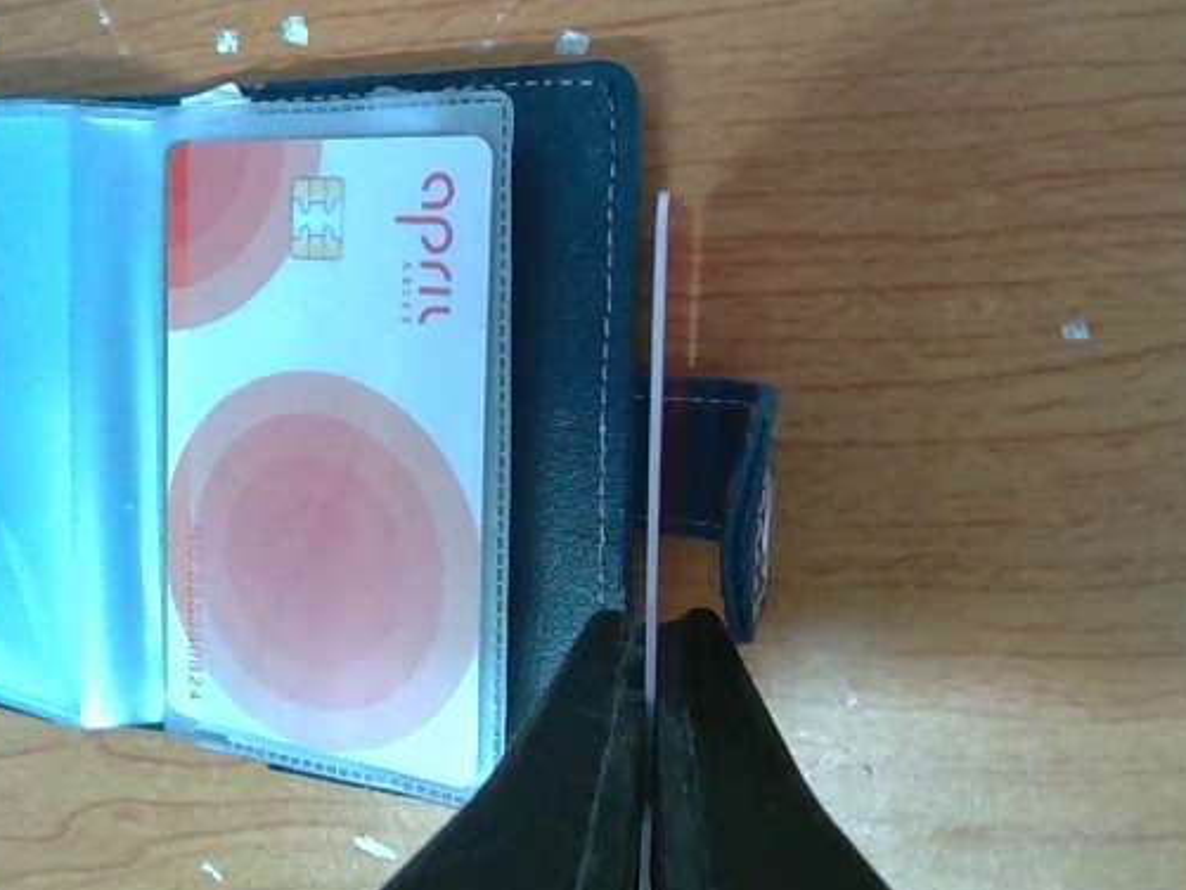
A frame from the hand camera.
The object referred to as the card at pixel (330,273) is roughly 87 millimeters long.
